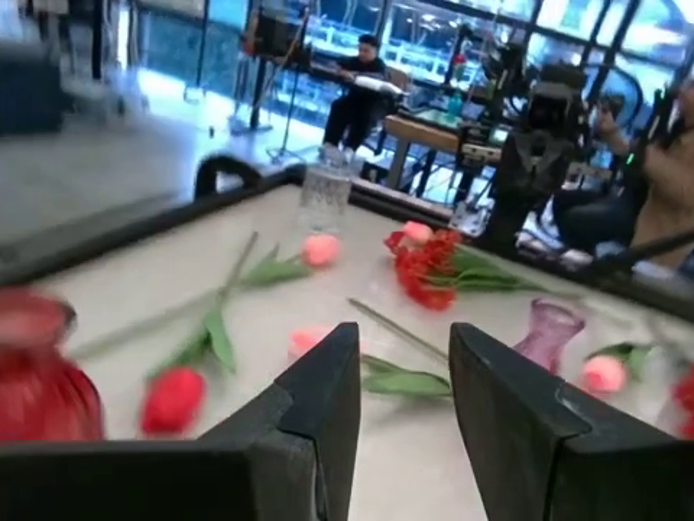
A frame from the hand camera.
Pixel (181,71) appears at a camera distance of 4.94m.
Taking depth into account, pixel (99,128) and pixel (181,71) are 1.48m apart.
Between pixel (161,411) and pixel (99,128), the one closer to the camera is pixel (161,411).
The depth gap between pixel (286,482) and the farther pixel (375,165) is 2.79m.
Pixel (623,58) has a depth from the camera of 3.66m.
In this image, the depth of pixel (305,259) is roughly 0.55m.
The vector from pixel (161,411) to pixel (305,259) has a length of 0.29m.
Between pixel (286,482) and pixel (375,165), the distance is 2.85m.
